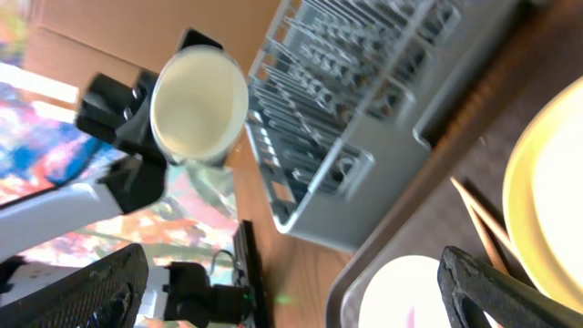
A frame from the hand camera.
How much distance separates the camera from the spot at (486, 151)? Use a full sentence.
Seen from the camera, the spot at (486, 151) lies at a depth of 10.1 in.

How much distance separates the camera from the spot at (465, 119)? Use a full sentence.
Seen from the camera, the spot at (465, 119) lies at a depth of 11.3 in.

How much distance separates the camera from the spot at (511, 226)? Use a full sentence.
Seen from the camera, the spot at (511, 226) lies at a depth of 8.1 in.

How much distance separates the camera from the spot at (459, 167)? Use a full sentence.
Seen from the camera, the spot at (459, 167) lies at a depth of 10.8 in.

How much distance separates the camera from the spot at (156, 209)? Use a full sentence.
Seen from the camera, the spot at (156, 209) lies at a depth of 44.2 in.

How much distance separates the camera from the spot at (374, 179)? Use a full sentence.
Seen from the camera, the spot at (374, 179) lies at a depth of 12.4 in.

